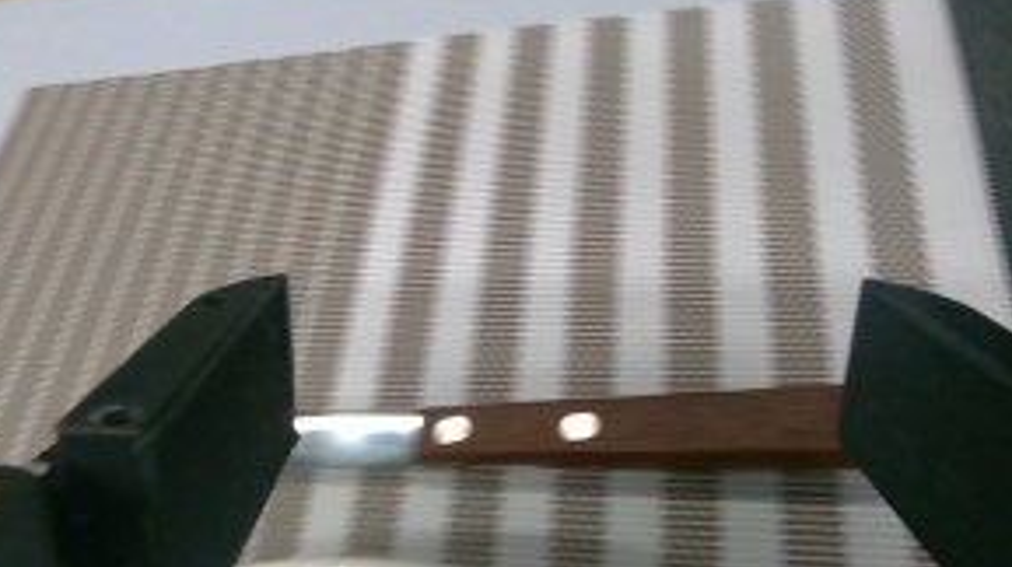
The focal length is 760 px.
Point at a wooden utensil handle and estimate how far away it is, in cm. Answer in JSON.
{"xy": [768, 428], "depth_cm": 15.4}
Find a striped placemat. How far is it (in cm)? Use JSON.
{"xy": [579, 208], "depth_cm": 19.8}
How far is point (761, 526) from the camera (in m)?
0.151
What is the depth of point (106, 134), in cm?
25.7
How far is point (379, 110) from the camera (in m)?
0.232
